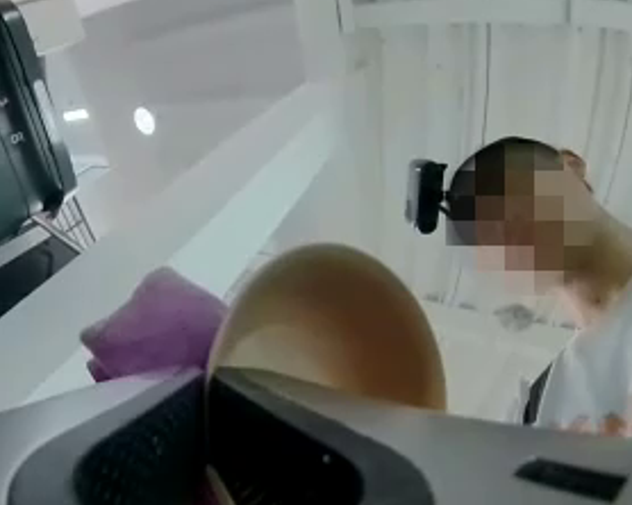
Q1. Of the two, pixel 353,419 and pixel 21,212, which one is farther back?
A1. pixel 21,212

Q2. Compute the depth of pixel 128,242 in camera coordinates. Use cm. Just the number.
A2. 67.9

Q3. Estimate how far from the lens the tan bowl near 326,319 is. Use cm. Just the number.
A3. 15.2

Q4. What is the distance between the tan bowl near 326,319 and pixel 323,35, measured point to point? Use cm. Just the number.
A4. 174.2

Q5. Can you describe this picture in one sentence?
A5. A gripper is at a tan, rounded object beside a purple cloth-like item, with a person wearing a head-mounted device on the right and a dark appliance on the left.

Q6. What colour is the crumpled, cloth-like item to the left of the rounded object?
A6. Purple

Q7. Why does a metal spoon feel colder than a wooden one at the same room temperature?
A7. Metal conducts heat away from your hand faster than wood does.

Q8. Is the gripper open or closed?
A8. Closed or nearly closed

